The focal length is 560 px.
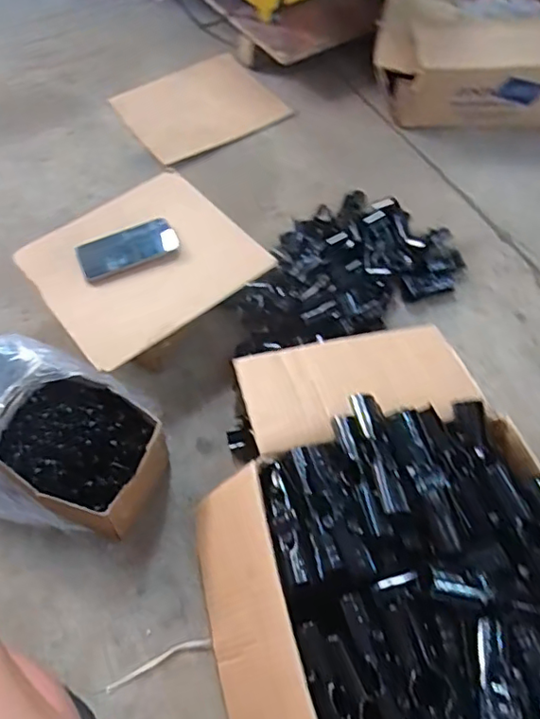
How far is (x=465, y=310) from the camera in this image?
0.933 meters

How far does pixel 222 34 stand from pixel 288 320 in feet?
2.608

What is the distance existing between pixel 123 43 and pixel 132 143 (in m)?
0.332

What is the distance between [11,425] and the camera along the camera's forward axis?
0.671 meters

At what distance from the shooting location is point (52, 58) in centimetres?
122.8

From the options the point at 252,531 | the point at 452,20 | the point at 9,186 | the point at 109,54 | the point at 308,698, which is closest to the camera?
the point at 308,698

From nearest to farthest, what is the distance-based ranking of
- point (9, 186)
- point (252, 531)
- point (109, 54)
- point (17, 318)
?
point (252, 531) → point (17, 318) → point (9, 186) → point (109, 54)

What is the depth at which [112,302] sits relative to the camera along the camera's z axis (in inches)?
29.61

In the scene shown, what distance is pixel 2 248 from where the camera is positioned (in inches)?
37.23

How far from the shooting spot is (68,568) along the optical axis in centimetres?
67.6

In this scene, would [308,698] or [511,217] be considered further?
[511,217]

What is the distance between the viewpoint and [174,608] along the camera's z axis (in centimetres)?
66.7

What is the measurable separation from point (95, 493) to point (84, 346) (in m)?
0.189

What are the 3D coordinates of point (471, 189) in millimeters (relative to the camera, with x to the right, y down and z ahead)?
(348, -309, 1078)

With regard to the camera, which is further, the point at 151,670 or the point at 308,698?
the point at 151,670

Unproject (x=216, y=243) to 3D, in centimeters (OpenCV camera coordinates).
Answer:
(-8.5, -17.0, 81.0)

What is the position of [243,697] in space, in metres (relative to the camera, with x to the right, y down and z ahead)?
(-0.034, 0.344, 0.594)

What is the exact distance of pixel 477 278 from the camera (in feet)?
3.198

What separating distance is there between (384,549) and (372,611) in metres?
0.057

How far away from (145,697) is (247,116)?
0.995 m

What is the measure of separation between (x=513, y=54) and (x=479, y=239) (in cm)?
34.3

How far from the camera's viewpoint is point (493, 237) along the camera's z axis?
1022 mm

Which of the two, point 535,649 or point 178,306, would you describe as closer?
point 535,649
